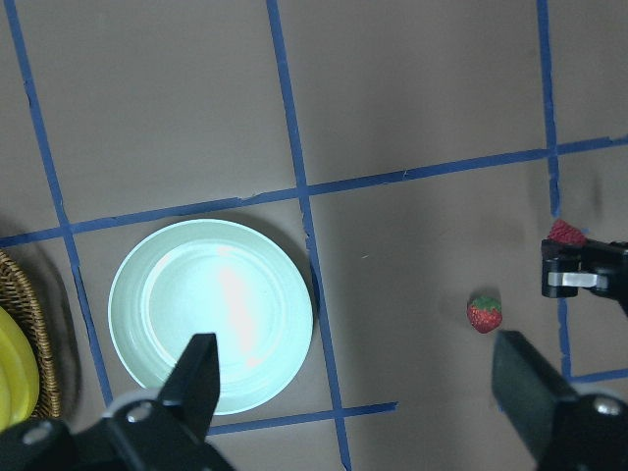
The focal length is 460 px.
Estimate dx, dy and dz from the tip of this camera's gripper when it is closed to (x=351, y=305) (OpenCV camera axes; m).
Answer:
(0.019, 0.034, 0.304)

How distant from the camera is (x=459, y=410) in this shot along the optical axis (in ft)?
1.59

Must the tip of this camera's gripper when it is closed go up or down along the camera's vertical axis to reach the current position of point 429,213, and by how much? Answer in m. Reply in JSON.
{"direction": "up", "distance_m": 0.058}

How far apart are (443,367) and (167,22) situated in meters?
0.43

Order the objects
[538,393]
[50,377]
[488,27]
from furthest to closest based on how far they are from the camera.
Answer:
[50,377] → [488,27] → [538,393]

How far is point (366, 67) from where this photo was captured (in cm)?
42.0

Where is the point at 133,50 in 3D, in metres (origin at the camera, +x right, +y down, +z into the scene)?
(-0.173, -0.168, 0.421)

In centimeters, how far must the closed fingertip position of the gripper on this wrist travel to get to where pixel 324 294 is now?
30.4

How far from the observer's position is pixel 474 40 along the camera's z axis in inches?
16.31

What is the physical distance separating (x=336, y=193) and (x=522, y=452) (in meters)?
0.34

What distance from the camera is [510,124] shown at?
0.43 m

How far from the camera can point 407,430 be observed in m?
0.49

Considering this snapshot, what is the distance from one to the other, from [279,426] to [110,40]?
417 mm

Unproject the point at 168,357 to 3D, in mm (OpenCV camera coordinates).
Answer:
(-157, 127, 470)

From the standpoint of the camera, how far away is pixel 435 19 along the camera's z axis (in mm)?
411

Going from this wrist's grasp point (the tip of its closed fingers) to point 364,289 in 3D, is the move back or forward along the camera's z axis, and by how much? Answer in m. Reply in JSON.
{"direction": "forward", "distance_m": 0.301}

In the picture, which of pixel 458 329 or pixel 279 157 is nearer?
pixel 279 157

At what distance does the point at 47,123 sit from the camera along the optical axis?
1.425ft

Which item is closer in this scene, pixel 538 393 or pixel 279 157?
pixel 538 393

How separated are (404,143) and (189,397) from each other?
0.36 metres

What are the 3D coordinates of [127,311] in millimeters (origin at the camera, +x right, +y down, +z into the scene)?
(-192, 77, 453)

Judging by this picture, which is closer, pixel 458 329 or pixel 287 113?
pixel 287 113

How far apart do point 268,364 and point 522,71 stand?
371 mm

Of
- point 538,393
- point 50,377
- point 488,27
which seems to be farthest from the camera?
point 50,377

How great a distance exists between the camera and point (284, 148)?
435mm

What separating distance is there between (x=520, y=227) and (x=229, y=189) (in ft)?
0.93

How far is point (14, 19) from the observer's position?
0.42 meters
